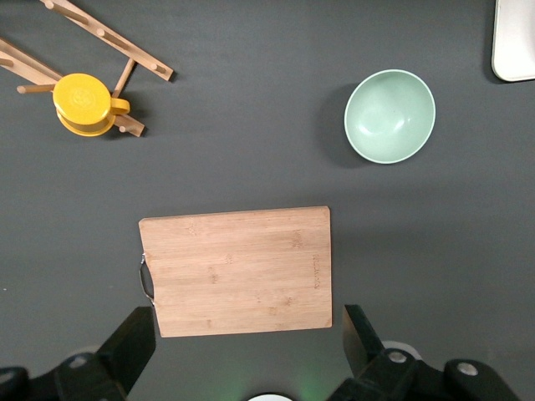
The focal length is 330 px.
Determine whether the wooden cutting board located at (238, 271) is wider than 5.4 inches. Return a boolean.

true

